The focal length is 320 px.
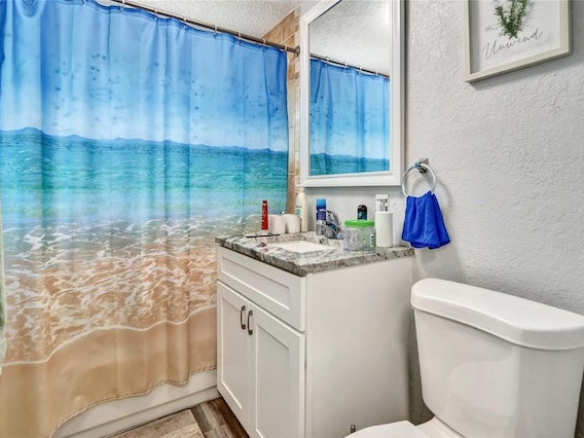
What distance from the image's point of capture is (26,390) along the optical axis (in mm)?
1270

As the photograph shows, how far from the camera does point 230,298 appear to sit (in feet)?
4.81

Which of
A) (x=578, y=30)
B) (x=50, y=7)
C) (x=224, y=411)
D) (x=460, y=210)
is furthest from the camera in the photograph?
(x=224, y=411)

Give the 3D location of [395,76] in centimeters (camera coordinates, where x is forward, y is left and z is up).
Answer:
(125, -41, 56)

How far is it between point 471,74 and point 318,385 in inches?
43.7

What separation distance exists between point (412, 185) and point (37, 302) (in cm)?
157

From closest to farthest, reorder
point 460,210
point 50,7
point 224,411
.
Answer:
point 460,210 < point 50,7 < point 224,411

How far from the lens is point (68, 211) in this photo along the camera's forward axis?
4.42 ft

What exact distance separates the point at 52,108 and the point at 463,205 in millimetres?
1631

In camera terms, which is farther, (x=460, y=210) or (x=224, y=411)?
(x=224, y=411)

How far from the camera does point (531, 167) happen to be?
91 centimetres

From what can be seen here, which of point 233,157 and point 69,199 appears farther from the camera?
point 233,157

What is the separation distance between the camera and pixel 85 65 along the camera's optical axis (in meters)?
1.35

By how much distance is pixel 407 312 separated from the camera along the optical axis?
48.3 inches

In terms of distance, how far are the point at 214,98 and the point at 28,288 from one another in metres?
1.18

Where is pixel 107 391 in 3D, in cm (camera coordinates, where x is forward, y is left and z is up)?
(146, 85, -79)

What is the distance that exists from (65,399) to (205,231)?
930 mm

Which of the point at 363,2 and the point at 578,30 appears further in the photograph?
the point at 363,2

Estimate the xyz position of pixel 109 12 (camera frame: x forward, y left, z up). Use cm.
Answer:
(140, 81, 91)

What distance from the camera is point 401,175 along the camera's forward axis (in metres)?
1.25

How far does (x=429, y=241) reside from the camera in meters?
1.09

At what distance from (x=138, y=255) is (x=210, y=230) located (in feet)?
1.18

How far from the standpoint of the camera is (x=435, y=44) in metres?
1.14
